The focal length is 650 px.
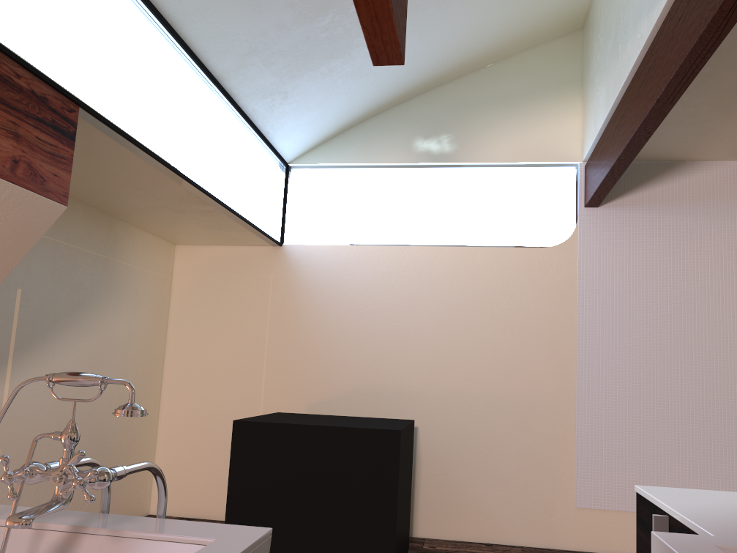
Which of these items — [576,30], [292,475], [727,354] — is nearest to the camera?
[292,475]

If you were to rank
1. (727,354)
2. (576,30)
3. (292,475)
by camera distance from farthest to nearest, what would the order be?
(576,30) > (727,354) > (292,475)

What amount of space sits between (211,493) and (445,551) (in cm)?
165

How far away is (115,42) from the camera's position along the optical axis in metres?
2.58

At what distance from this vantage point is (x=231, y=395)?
4490mm

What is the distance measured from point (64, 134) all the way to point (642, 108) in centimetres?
237

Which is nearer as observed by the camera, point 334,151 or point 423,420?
point 423,420

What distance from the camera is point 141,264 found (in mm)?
4266

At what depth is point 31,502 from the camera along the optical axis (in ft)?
10.6

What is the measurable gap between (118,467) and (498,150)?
3.67 m

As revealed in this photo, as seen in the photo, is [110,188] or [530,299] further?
[530,299]

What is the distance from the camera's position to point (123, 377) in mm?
4064

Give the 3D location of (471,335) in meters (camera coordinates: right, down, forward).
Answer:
(0.69, 0.40, 4.30)

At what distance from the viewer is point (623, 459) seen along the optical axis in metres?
4.04

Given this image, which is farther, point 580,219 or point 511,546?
point 580,219

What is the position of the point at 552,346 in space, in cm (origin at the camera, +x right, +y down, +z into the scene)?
(120, 45, 421)

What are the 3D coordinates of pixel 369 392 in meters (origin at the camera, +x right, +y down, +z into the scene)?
(0.01, 0.79, 4.34)

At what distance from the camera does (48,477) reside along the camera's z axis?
4.48 ft

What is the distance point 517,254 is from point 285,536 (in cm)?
233

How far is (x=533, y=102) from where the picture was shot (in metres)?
4.57

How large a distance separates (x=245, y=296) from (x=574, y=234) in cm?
230

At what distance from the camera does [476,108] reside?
4.62m

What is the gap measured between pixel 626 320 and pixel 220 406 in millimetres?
2783
